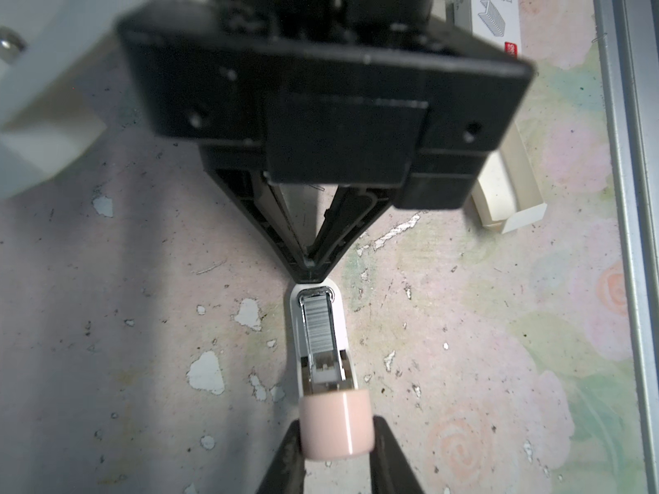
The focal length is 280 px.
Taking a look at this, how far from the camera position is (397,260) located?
0.16m

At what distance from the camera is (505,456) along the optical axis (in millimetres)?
145

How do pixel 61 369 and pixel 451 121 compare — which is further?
pixel 61 369

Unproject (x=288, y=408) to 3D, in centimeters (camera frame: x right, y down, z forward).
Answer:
(-2.1, 7.9, 14.0)

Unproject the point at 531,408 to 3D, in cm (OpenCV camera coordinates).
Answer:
(11.6, 8.7, 15.0)

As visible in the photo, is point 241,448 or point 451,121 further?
point 241,448

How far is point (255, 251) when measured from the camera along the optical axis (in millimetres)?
153

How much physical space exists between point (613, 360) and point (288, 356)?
0.638ft

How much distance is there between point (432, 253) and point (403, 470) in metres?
0.12

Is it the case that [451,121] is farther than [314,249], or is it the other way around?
[314,249]

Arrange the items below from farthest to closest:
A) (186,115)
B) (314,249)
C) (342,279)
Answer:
(342,279) → (314,249) → (186,115)

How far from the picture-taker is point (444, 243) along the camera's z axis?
0.532ft

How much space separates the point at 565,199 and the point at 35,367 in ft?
1.00

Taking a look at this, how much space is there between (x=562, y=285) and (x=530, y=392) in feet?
0.21

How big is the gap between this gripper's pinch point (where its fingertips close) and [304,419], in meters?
0.02

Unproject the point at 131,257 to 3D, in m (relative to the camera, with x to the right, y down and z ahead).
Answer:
(-0.103, 0.006, 0.148)

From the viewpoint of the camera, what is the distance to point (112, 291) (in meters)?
0.14

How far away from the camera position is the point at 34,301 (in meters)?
0.14

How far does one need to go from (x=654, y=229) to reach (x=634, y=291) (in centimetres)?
4.2

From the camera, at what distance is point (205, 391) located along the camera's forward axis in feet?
0.46

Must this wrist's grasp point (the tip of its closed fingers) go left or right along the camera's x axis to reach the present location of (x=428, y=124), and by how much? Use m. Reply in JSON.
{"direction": "right", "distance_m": 0.017}

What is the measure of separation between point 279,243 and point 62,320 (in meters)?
0.12

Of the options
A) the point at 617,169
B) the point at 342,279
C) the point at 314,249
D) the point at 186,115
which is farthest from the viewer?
the point at 617,169

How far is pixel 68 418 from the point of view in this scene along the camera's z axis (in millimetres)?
132

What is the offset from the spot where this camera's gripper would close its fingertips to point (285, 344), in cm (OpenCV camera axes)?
(-2.5, -0.9, 5.6)

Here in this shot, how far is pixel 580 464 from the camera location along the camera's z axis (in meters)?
0.15

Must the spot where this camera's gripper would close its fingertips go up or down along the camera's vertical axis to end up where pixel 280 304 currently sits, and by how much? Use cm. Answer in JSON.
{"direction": "up", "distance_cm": 2.8}
